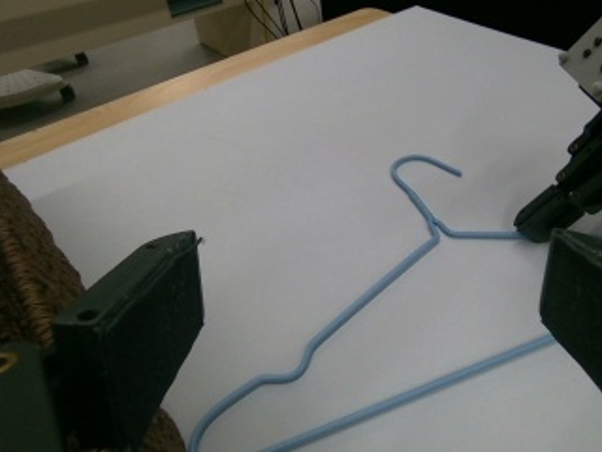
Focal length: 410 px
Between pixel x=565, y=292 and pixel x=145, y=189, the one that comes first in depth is pixel x=565, y=292.
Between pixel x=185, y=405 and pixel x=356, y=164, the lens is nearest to pixel x=185, y=405.
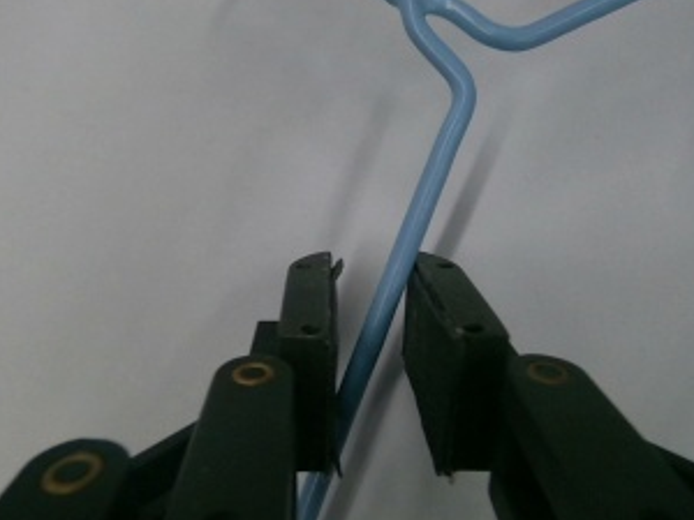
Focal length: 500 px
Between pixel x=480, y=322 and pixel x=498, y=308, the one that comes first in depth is pixel x=480, y=322.
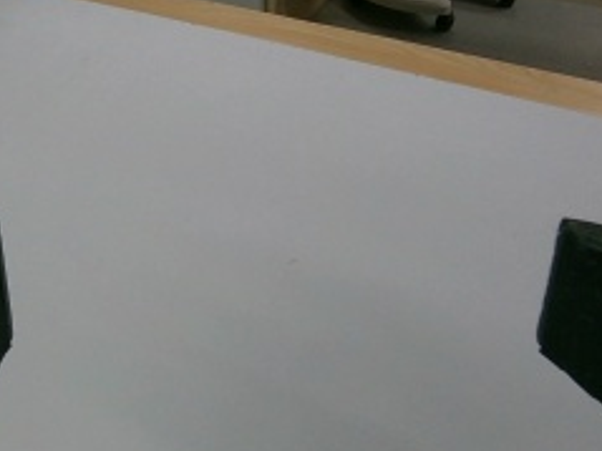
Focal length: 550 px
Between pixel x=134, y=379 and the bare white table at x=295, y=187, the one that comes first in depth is pixel x=134, y=379.
